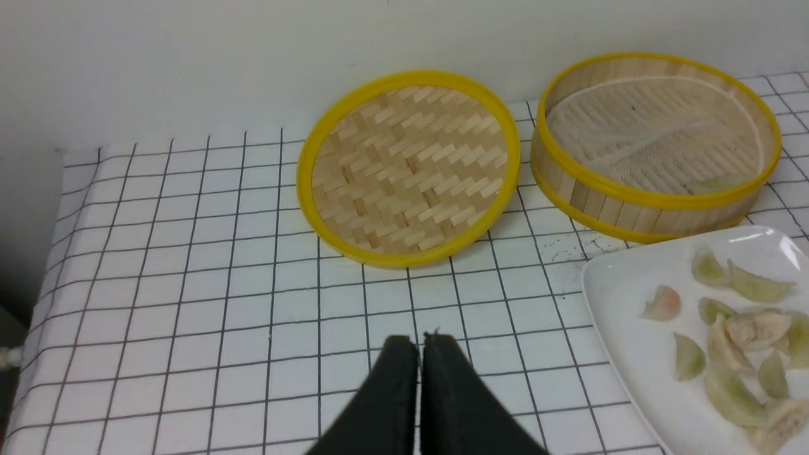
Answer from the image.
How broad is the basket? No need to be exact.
About 10 in.
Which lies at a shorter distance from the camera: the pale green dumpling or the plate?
The plate.
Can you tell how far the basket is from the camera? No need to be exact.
About 23 in.
